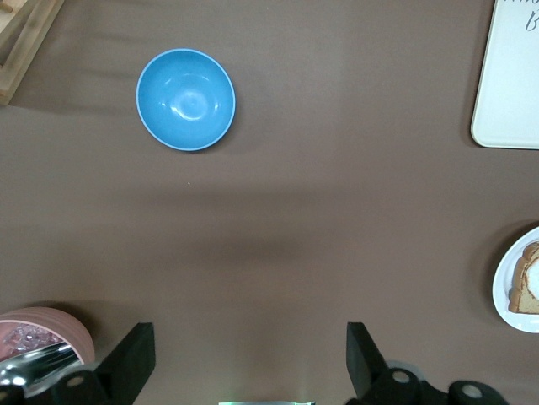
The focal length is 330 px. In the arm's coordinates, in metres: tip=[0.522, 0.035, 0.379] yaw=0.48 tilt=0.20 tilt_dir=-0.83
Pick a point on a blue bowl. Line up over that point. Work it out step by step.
Blue bowl: pixel (186, 97)
Where the gripper would land: (252, 179)
Error right in the picture ≈ -0.092 m
Error up in the picture ≈ 0.128 m
Picture right, in the arm's axes = (cos(yaw), sin(yaw)) = (cos(0.48), sin(0.48)) = (0.887, 0.462)
Picture up, in the arm's axes = (-sin(yaw), cos(yaw)) = (-0.462, 0.887)
Move = error right × picture right + error up × picture up = -0.092 × (0.887, 0.462) + 0.128 × (-0.462, 0.887) = (-0.141, 0.071) m
Target = tip + move = (0.522, 0.035) + (-0.141, 0.071) = (0.381, 0.106) m
Distance to move = √((-0.141)² + 0.071²) = 0.158 m
Lined up to begin with (within 0.02 m)? 0.158 ≥ 0.02, so no
